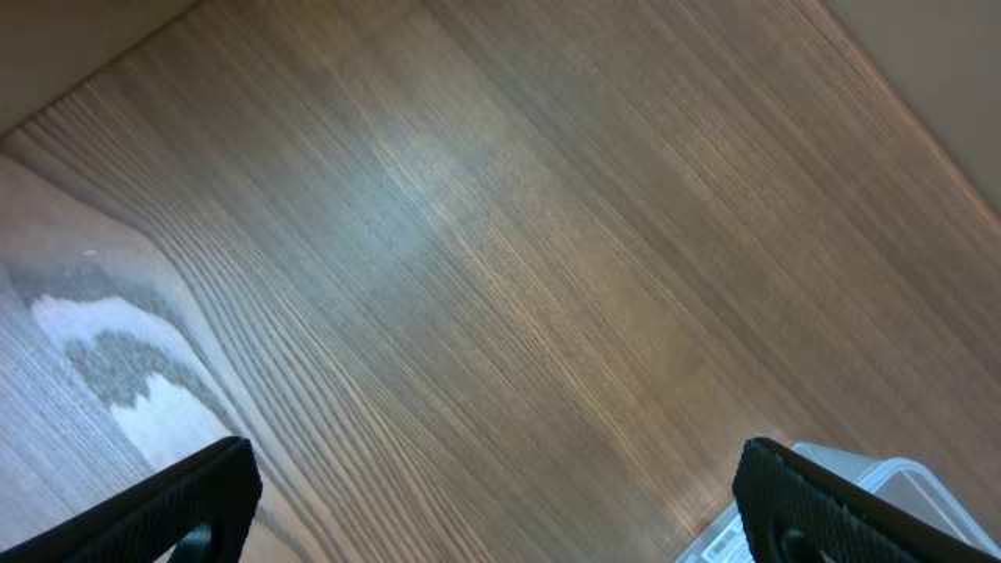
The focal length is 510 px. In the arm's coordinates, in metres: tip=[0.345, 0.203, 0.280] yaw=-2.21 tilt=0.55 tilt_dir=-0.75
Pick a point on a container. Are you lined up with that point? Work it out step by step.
Container: at (898, 479)
Where the gripper would land: (473, 362)
Offset right in the image ≈ 0.267 m
Offset up in the image ≈ -0.067 m
Image right, in the arm's axes = (cos(yaw), sin(yaw)) = (cos(-2.21), sin(-2.21)) = (-0.597, -0.803)
Image up, in the arm's axes = (-sin(yaw), cos(yaw)) = (0.803, -0.597)
Move = offset right × image right + offset up × image up = 0.267 × (-0.597, -0.803) + (-0.067) × (0.803, -0.597) = (-0.213, -0.174) m
New position = tip + move = (0.345, 0.203) + (-0.213, -0.174) = (0.132, 0.029) m
Distance to move = √((-0.213)² + (-0.174)²) = 0.275 m
Lined up (within 0.02 m)? 0.275 ≥ 0.02, so no
